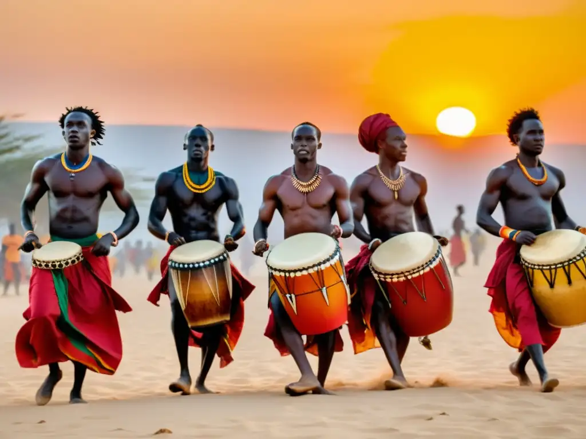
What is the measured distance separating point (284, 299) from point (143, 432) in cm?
329

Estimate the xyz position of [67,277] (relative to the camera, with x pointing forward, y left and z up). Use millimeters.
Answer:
(15078, 1835, -472)

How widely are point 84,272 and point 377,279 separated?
2421 millimetres

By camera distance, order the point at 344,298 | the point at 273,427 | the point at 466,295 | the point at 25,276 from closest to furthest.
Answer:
the point at 273,427 → the point at 344,298 → the point at 466,295 → the point at 25,276

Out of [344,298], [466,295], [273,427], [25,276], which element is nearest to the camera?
[273,427]

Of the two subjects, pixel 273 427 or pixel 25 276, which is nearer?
pixel 273 427

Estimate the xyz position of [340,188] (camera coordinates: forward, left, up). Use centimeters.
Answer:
(1574, -40, 26)

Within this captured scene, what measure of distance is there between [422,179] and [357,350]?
1.64 meters

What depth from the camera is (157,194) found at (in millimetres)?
16312

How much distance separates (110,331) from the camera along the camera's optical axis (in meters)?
15.4

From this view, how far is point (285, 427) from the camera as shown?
11492 millimetres

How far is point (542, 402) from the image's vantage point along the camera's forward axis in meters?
13.3

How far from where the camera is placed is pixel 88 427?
11.8m

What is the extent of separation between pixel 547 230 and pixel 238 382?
4242mm

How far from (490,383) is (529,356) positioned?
1.59 feet

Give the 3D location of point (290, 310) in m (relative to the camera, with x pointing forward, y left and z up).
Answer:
(14.45, 0.02, -0.71)

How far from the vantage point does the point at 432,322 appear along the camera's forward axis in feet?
50.5

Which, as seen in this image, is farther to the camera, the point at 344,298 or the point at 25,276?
the point at 25,276

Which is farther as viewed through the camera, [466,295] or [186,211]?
[466,295]

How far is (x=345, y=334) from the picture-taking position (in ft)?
104

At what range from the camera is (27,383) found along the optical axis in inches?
723

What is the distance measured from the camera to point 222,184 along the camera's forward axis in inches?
647

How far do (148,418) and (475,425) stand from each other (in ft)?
7.52
